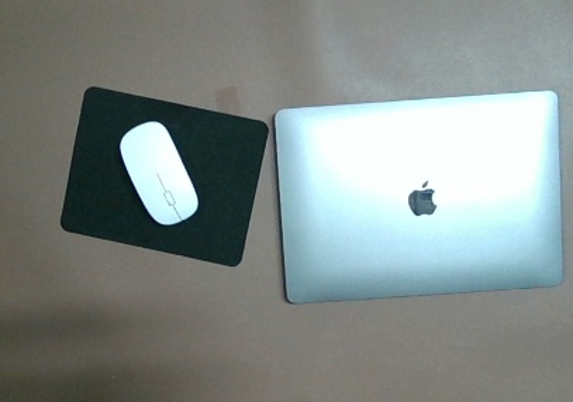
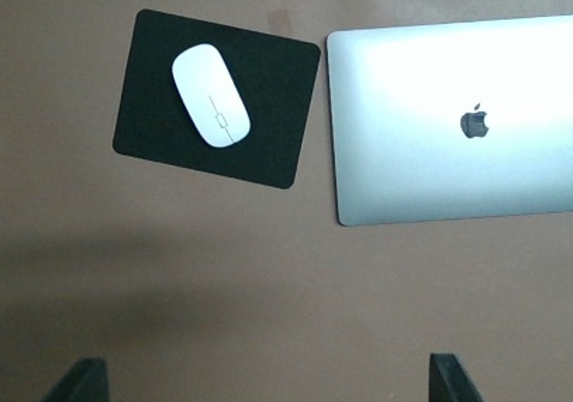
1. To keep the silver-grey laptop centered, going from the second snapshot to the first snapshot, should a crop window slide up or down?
Down.
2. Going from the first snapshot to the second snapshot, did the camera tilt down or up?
Down.
